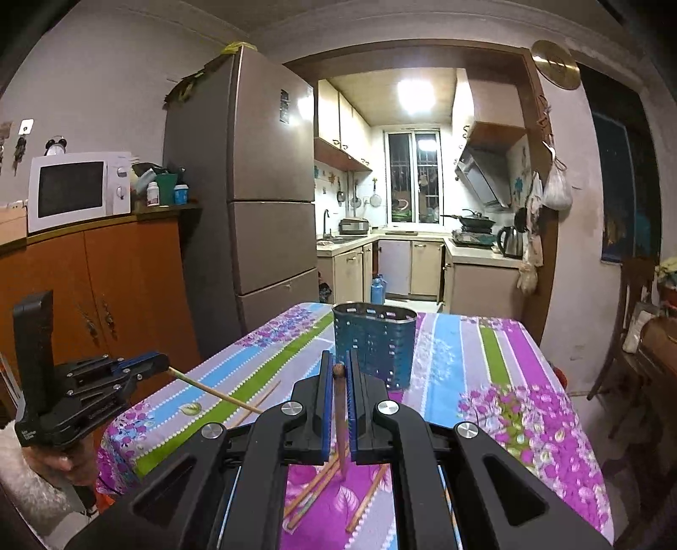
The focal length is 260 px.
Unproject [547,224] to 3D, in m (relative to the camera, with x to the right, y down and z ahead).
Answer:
(1.133, -0.347, 1.030)

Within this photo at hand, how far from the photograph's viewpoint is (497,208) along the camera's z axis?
2014mm

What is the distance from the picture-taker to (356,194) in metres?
3.43

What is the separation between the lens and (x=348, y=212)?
11.470 feet

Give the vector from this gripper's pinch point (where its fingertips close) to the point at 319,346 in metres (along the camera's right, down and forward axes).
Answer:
(-0.045, 0.104, 0.493)

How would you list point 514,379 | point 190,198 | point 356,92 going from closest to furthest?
1. point 514,379
2. point 190,198
3. point 356,92

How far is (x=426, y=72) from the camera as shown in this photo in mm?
1566

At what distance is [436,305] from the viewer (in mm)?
2875

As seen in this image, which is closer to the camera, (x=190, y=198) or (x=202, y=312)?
(x=190, y=198)

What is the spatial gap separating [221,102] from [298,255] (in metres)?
0.80

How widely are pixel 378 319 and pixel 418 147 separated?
3520mm

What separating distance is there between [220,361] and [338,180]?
120.99 inches

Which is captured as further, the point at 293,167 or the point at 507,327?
the point at 293,167

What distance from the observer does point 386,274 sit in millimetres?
3167

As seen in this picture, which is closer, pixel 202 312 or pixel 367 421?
pixel 367 421

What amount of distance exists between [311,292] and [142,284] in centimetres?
83.8

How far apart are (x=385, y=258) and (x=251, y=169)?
2.41 m

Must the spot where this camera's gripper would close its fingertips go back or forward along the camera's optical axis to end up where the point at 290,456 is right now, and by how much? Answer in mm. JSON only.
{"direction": "back", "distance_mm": 69}

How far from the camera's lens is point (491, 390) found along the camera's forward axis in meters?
0.39

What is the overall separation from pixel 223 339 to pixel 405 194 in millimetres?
3142

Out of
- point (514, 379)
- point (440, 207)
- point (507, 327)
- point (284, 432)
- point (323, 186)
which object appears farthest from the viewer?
point (440, 207)

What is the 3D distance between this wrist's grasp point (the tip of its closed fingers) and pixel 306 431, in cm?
6.2

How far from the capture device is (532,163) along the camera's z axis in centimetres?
110.6

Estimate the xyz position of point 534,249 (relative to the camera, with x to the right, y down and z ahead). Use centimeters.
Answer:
(109.3, -21.7, 112.8)

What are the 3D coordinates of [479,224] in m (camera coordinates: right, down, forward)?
(1.195, -0.543, 1.914)

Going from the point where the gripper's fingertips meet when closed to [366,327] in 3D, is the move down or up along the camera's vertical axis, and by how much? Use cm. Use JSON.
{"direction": "down", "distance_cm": 2.8}

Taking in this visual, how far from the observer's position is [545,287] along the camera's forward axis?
3.612 ft
